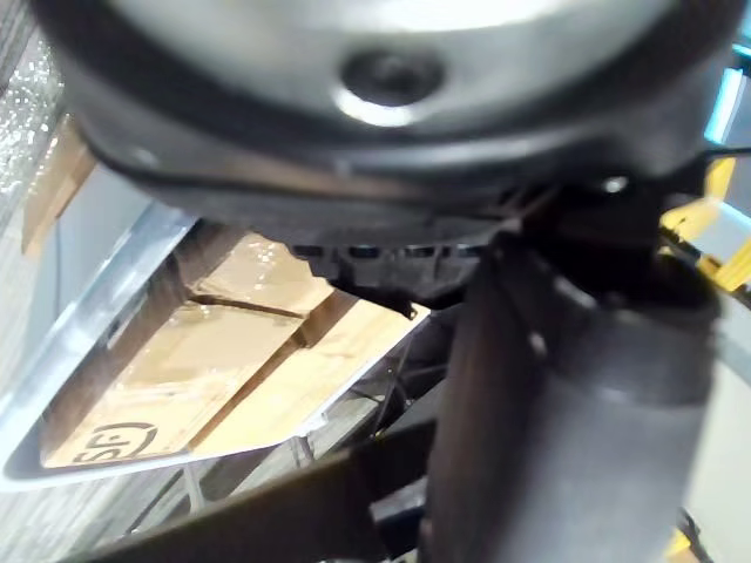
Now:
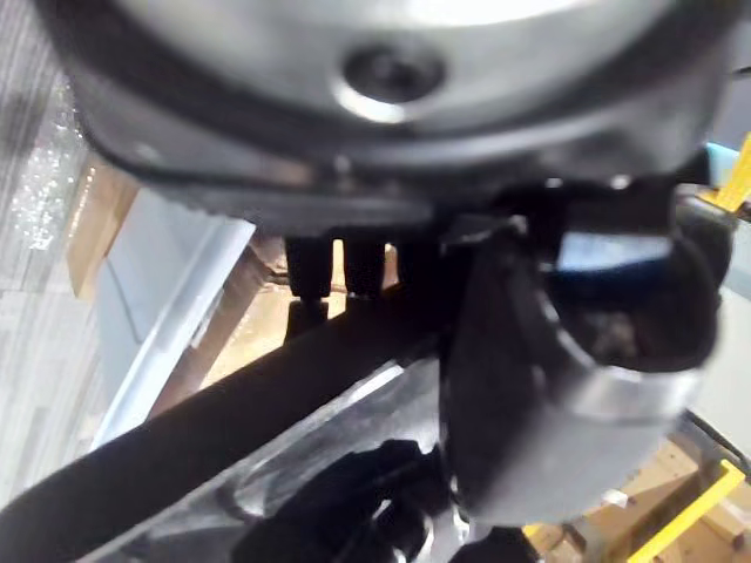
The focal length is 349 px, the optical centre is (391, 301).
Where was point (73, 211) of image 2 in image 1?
[40, 160]
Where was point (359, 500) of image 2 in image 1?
out of view
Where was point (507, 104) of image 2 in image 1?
moved
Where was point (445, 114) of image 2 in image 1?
moved
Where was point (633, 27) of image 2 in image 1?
on the gripper
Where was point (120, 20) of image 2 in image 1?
on the gripper
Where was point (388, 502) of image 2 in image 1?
out of view
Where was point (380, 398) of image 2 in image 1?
out of view
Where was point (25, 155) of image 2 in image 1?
out of view
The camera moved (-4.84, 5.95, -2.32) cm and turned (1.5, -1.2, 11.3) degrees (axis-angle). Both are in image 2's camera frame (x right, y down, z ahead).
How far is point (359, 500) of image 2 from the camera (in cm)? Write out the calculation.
In image 1: out of view, so can't triangulate
Estimated depth ≈ 9.3 cm
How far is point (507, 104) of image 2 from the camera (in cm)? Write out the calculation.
In image 1: it moved, so can't triangulate
Estimated depth ≈ 4.6 cm
